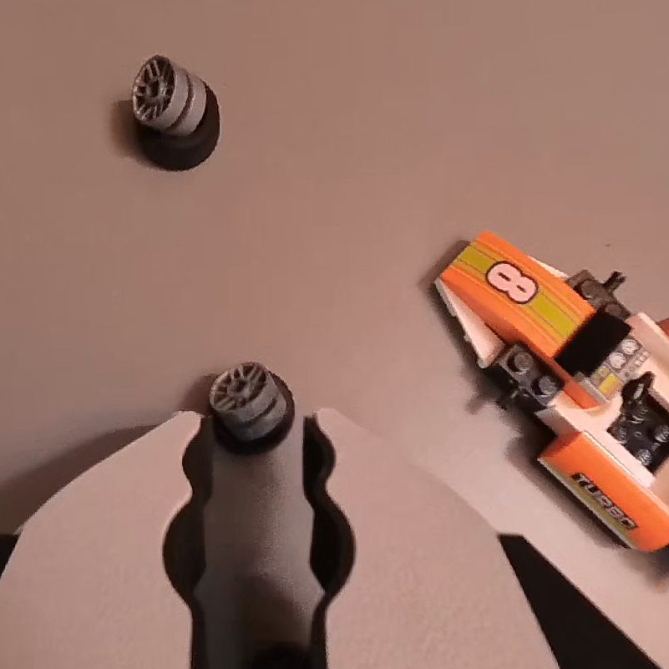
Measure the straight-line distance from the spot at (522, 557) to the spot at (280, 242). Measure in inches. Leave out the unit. 4.3
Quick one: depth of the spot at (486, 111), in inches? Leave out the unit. 7.7
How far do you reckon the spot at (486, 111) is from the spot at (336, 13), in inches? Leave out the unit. 1.8
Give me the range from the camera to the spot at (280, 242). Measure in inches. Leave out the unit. 7.0
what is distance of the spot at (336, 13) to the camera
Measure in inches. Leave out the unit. 7.7
